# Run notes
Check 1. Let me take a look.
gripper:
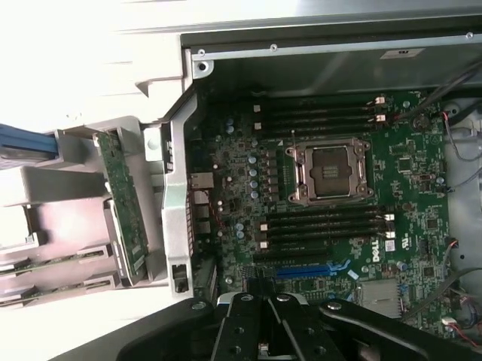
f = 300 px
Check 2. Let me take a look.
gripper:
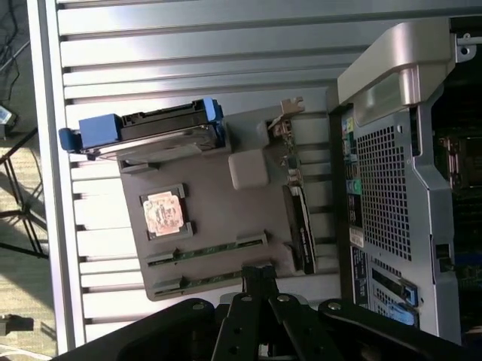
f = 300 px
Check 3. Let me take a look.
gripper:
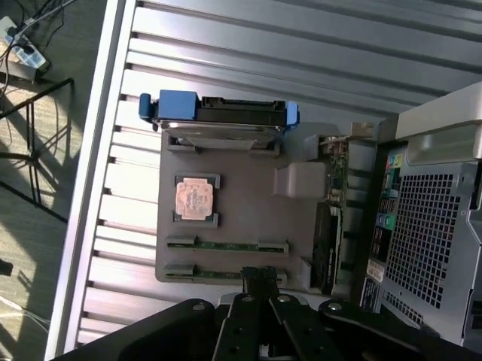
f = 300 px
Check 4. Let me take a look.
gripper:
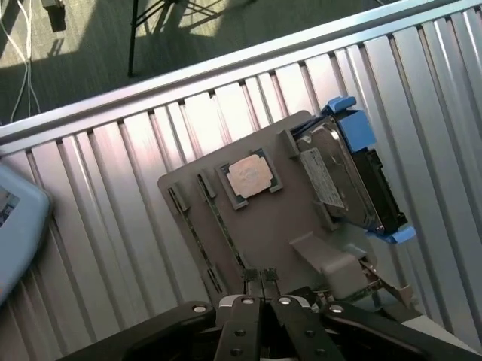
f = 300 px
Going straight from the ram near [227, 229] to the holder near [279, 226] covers six centimetres.
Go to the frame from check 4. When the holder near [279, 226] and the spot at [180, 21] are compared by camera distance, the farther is the spot at [180, 21].
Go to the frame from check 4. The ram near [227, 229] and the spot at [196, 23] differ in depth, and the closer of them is the ram near [227, 229].
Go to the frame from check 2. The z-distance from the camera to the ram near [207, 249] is thirty-six centimetres.
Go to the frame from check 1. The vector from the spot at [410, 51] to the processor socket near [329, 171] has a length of fifteen centimetres.
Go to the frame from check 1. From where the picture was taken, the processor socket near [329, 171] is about thirty-five centimetres away.
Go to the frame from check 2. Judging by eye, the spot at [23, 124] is one hundred nineteen centimetres from the camera.
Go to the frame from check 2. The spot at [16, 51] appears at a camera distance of one hundred eighteen centimetres.
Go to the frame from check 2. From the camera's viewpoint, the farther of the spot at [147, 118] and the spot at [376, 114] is the spot at [376, 114].
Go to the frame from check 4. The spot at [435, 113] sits thirty-eight centimetres from the camera.
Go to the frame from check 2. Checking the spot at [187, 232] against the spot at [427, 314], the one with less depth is the spot at [427, 314].
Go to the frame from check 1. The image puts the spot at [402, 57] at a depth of twenty-five centimetres.
